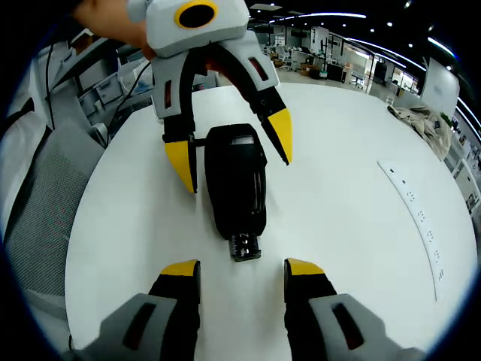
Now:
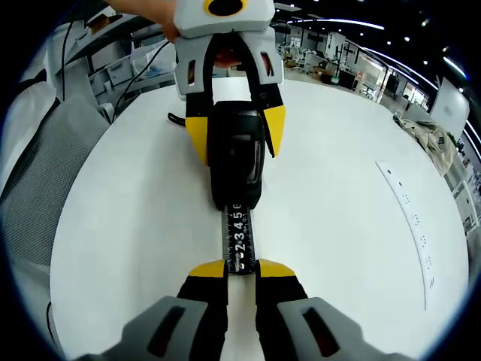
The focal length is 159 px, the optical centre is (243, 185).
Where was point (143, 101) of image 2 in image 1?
[134, 120]
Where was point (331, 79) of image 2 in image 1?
[320, 74]
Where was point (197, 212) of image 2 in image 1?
[204, 239]
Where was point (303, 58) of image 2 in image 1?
[289, 56]
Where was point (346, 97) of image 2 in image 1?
[339, 93]
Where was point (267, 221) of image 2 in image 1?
[275, 241]
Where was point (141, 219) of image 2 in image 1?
[148, 250]
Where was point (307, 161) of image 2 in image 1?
[309, 170]
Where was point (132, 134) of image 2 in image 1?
[127, 158]
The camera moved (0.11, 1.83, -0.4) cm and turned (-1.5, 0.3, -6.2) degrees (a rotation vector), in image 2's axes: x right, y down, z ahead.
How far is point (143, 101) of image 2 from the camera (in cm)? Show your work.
In image 1: (134, 120)
Lens distortion: too large to triangulate
Depth by eye ≈ 36.7 cm
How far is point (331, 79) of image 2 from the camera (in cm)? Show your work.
In image 1: (320, 74)
Lens distortion: too large to triangulate
Depth by eye ≈ 313.6 cm
